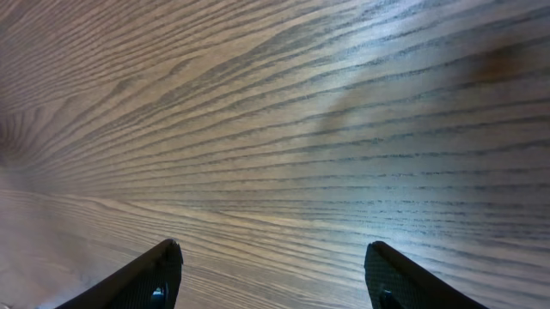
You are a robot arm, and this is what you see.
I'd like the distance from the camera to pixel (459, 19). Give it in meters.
0.111 m.
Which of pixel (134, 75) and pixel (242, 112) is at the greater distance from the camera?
Pixel (134, 75).
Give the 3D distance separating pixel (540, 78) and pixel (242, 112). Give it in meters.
0.144 m.
